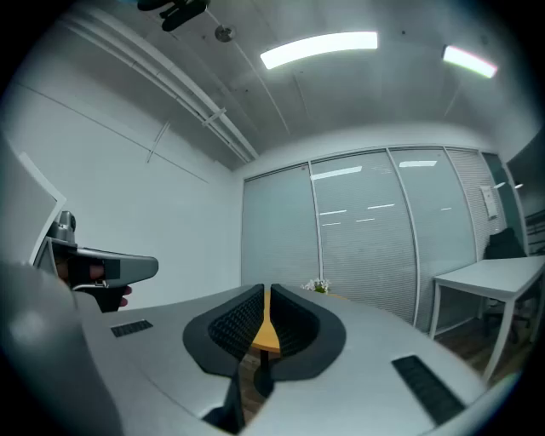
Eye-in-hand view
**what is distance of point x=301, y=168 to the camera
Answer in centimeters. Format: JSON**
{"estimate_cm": 168}

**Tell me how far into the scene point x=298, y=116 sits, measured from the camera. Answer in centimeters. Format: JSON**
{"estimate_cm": 185}

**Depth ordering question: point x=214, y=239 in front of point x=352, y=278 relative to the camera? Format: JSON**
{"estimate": false}

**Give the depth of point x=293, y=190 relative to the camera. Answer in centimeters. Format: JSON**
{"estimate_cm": 166}

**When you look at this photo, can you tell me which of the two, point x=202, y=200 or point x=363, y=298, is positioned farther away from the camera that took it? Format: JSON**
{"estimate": "point x=202, y=200"}

